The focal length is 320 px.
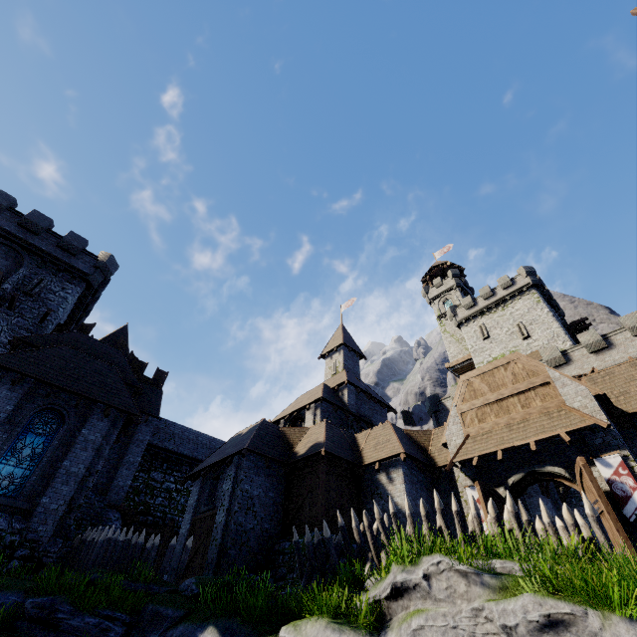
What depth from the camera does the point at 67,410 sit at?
15.4m

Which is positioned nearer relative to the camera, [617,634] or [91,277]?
[617,634]

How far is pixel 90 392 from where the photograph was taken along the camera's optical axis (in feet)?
53.5

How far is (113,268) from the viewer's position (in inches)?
1064

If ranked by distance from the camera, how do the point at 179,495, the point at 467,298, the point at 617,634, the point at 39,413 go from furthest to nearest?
the point at 467,298
the point at 179,495
the point at 39,413
the point at 617,634

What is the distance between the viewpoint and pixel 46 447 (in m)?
14.4

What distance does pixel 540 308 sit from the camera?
36844mm

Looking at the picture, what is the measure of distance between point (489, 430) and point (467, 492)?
9.53 feet

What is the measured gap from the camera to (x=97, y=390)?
16781 mm

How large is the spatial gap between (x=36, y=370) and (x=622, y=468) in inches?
962

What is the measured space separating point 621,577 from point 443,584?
117 inches

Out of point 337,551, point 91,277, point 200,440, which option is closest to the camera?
point 337,551

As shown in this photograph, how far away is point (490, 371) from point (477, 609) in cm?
1228

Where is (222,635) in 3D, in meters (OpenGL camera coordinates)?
(-2.47, -8.14, -8.18)

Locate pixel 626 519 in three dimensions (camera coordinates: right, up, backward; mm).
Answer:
(10110, -6582, -10453)

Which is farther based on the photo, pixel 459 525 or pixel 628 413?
pixel 628 413

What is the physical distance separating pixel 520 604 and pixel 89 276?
30.3m

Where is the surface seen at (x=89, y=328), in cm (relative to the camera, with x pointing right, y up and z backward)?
(-1732, -79, -2405)

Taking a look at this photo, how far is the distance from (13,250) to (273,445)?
2310 cm

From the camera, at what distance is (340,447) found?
1906 centimetres

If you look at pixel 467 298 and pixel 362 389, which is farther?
pixel 467 298

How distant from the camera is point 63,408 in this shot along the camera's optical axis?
1542cm

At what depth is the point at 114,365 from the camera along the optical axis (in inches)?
835
